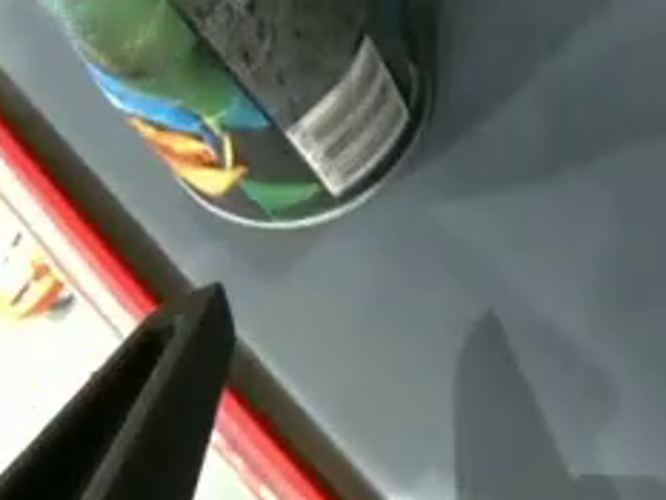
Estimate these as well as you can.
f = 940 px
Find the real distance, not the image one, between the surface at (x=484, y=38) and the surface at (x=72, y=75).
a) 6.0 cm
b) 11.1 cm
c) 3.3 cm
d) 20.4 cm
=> b) 11.1 cm
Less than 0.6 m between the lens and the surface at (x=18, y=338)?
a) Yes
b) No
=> b) No
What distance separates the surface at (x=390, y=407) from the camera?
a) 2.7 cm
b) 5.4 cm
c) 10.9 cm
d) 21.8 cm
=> d) 21.8 cm
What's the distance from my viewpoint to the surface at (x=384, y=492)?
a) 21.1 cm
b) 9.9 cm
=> a) 21.1 cm
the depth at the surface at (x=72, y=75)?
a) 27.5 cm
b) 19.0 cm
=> a) 27.5 cm
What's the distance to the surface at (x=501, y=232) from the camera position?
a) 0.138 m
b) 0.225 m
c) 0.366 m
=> b) 0.225 m
